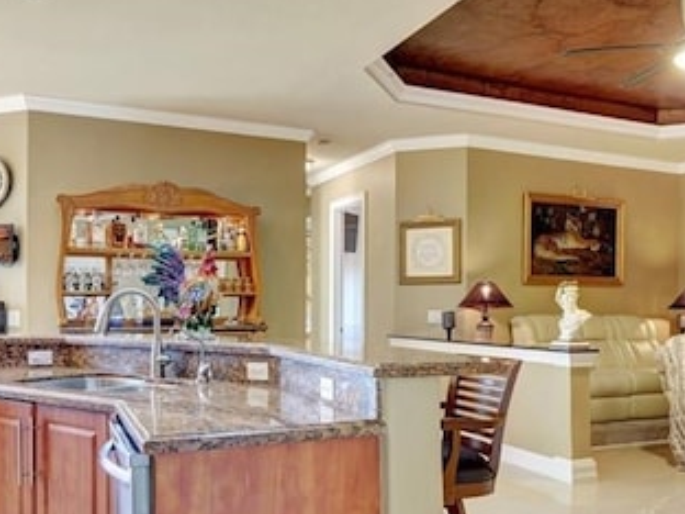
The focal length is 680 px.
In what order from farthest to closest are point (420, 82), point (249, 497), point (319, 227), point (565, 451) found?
point (319, 227)
point (420, 82)
point (565, 451)
point (249, 497)

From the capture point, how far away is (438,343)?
5.61 m

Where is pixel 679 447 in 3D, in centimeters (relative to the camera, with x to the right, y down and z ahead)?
(249, 141, 486)

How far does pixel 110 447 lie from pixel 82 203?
146 inches

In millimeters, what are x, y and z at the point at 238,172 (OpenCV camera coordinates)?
(-899, -716, 5982)

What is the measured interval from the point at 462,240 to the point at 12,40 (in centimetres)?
390

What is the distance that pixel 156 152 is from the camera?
5699mm

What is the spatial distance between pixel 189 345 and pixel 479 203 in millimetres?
4005

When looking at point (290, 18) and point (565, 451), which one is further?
point (565, 451)

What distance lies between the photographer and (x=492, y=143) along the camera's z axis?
21.2 feet

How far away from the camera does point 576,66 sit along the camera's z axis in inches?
212

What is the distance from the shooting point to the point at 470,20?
178 inches

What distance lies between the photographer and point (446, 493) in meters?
2.27

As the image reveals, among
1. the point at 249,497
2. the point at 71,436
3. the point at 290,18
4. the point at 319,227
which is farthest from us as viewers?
the point at 319,227

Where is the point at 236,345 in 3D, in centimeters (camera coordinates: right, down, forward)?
(-45, 38, 284)

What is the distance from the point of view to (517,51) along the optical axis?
508 centimetres

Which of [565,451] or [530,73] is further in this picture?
[530,73]

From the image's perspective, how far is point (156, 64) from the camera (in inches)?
180

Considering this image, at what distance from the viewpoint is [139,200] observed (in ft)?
18.0

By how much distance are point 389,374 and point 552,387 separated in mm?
3178

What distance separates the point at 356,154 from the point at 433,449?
5545 millimetres

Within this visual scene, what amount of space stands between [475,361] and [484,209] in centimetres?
450

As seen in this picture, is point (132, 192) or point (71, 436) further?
point (132, 192)
